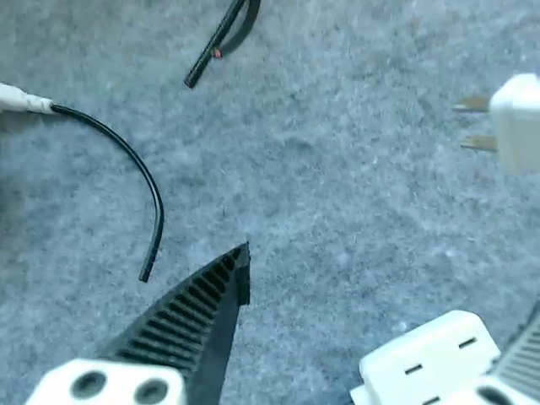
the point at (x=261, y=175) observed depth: 0.186m
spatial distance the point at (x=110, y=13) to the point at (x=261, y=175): 0.141m
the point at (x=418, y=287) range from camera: 0.160m
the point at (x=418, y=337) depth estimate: 0.146m
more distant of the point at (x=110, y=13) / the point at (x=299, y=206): the point at (x=110, y=13)
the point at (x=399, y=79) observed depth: 0.182m
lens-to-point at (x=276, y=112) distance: 0.191m
